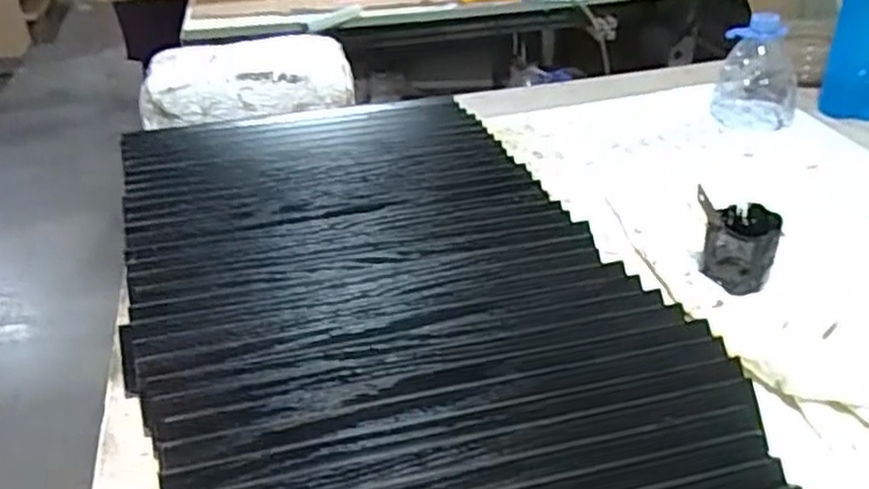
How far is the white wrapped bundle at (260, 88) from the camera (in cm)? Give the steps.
Opposite edges: (139, 91), (352, 69)
Physical span ~ 26.3 cm
Span in pixels = sqrt((352 - 139)**2 + (91 - 69)**2) = 214 px
Focal length ~ 730 px
Distance from the camera = focal length * physical span / span in pixels = 730 * 26.3 / 214 = 89.7 cm
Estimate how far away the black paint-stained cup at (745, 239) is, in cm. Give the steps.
Opposite edges: (697, 185), (758, 291)
Physical span ~ 10.7 cm
Span in pixels = sqrt((758 - 697)**2 + (291 - 185)**2) = 122 px
Distance from the camera = focal length * physical span / span in pixels = 730 * 10.7 / 122 = 64.0 cm
